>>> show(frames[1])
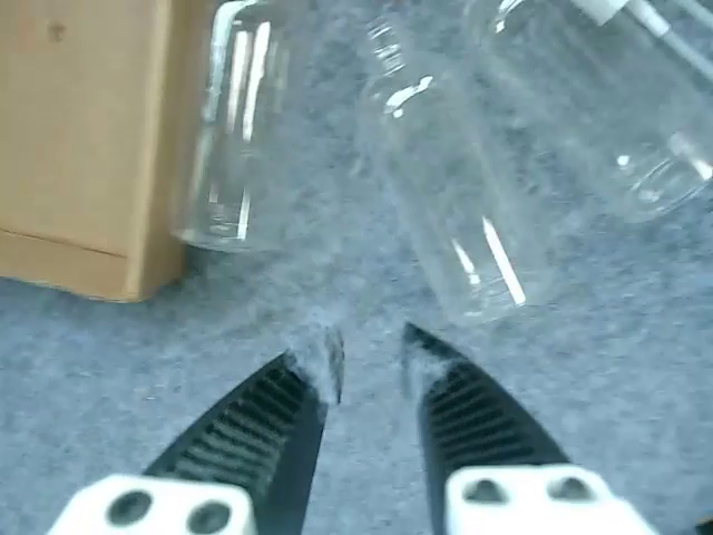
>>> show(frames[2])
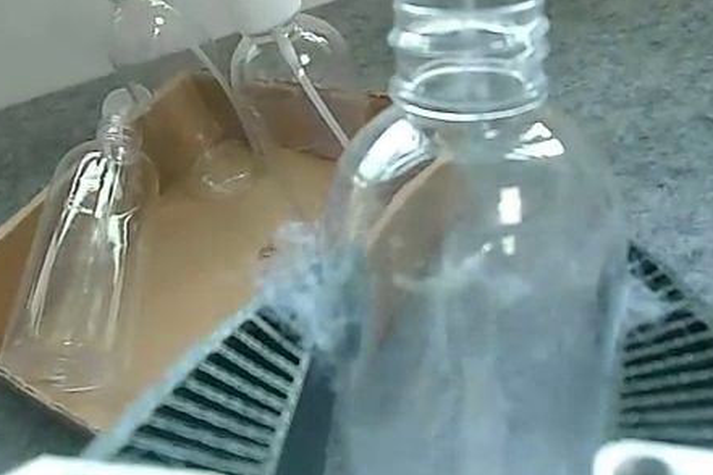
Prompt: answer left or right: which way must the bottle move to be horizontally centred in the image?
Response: right

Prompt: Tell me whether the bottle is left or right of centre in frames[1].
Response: right

